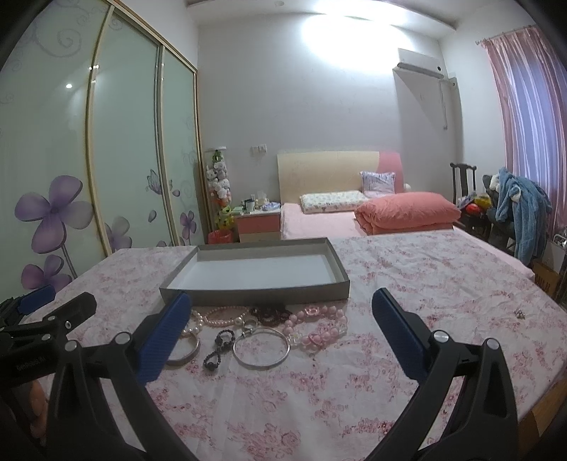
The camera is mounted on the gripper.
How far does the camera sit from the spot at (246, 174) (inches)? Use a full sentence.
Seen from the camera, the spot at (246, 174) lies at a depth of 93.3 inches.
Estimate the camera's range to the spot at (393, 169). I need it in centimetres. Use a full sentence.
The z-distance from the camera to the spot at (393, 169) is 223.8 centimetres.
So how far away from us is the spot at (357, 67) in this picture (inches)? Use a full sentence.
The z-distance from the camera to the spot at (357, 67) is 77.2 inches.
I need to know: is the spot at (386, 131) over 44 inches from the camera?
Yes.
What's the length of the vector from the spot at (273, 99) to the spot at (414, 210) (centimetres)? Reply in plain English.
Straight-line distance, the spot at (273, 99) to the spot at (414, 210): 187.9 centimetres.
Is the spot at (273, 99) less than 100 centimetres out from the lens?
No.
